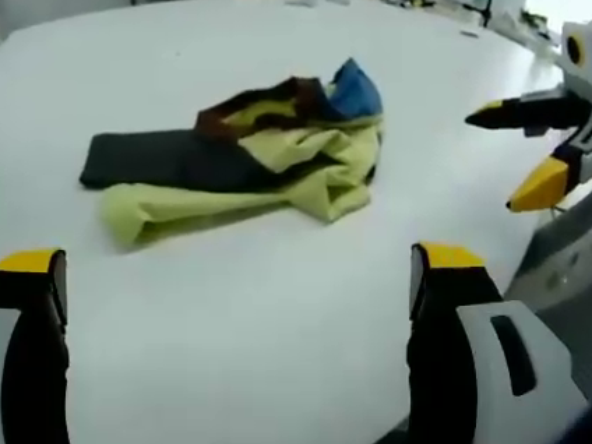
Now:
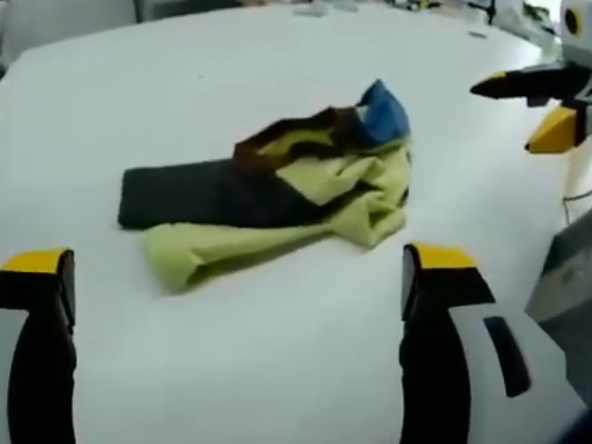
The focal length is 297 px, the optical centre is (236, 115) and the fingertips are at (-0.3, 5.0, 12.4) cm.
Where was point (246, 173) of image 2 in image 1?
[209, 141]
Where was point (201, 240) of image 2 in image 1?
[155, 200]
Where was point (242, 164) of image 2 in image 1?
[205, 131]
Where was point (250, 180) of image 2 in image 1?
[212, 148]
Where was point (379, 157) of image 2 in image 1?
[344, 131]
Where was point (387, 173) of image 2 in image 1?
[351, 148]
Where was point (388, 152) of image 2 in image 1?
[356, 129]
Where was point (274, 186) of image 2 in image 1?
[235, 154]
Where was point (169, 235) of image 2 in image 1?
[126, 194]
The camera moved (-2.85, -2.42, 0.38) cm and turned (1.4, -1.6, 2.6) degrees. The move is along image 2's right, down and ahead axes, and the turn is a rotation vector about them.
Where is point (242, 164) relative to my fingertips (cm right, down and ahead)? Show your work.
Match in image 1: (205, 131)
Lens distortion: small
Without the rotation = (205, 131) rotated by (-1.4, 1.6, -2.6) degrees = (214, 139)
Parallax in x = 214 - 242 = -28 px
Pixels from centre = 214 - 236 = -22 px
Depth = (focal length * move right - pixels from centre * move ahead) / parallax = (297 * (-2.85) - (-22) * 0.38) / (-28) = (-846.45 - (-8.36)) / (-28) = -838.09 / (-28) = 29.9 cm
Right of the camera = (x - centre x) * depth / focal length = (242 - 236) * 29.9 / 297 = 0.6 cm
Down from the camera = (y - centre y) * depth / focal length = (164 - 115) * 29.9 / 297 = 4.9 cm
From the fingertips = (right, down, depth) - fingertips = (0.6, 4.9, 29.9) - (-0.3, 5.0, 12.4) = (0.9, -0.1, 17.5) cm
Is that point where the fingertips would close? no
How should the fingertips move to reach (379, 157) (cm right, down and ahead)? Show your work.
Match in image 1: (344, 131)
Lens distortion: too large to triangulate
Estimated depth ≈ 28.4 cm
Right of the camera ≈ 15.0 cm
Down from the camera ≈ 4.4 cm
From the fingertips = (right, down, depth) - fingertips = (15.0, 4.4, 28.4) - (-0.3, 5.0, 12.4) = (15.3, -0.6, 16.0) cm
Is that point where the fingertips would close? no
